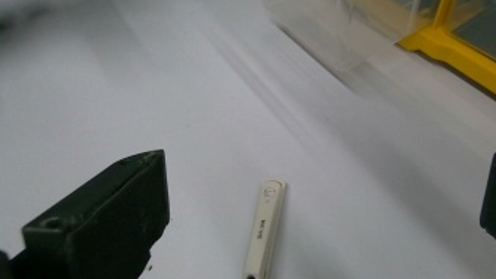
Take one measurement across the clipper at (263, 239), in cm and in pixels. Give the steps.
Actual span ≈ 1.4 cm
Edge pixels: (249, 237), (274, 242)
Apparent span = √((274 − 249)² + (242 − 237)²) = 25 px
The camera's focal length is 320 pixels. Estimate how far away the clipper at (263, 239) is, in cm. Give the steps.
Distance from the camera = focal length × actual span / apparent span = 320 × 1.4 / 25 = 17.9 cm
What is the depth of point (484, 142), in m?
0.216
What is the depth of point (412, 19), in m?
0.239
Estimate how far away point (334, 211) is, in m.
0.194
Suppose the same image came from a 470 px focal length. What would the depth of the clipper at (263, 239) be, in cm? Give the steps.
Distance from the camera = focal length × actual span / apparent span = 470 × 1.4 / 25 = 26.3 cm
